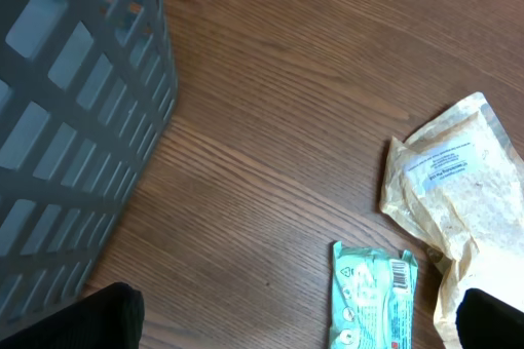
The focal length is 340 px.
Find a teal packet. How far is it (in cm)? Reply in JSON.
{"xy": [373, 283], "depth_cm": 29.3}
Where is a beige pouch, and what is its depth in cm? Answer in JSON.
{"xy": [464, 196], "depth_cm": 29.0}
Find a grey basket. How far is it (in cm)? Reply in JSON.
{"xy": [72, 73], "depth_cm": 14.0}
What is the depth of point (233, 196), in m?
0.317
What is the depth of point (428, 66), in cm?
36.6
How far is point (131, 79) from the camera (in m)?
0.198
